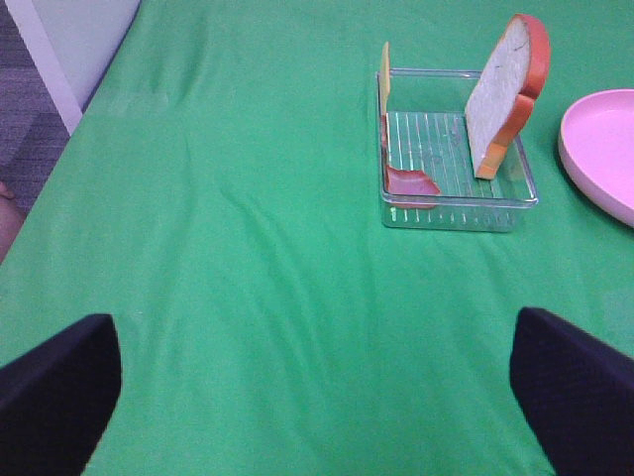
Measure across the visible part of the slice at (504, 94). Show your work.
Physical span: about 13.7 cm
Opposite edges: (472, 160), (541, 23)
Span in the image = sqrt((541 - 472)^2 + (160 - 23)^2) = 153 px
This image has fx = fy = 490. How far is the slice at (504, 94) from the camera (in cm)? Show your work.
Depth = focal length * physical span / span in the image = 490 * 13.7 / 153 = 43.9 cm
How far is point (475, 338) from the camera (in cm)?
38.8
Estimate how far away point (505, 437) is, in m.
0.342
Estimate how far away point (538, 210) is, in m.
0.475
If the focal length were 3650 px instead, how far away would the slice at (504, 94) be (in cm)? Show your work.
Depth = focal length * physical span / span in the image = 3650 * 13.7 / 153 = 326.8 cm
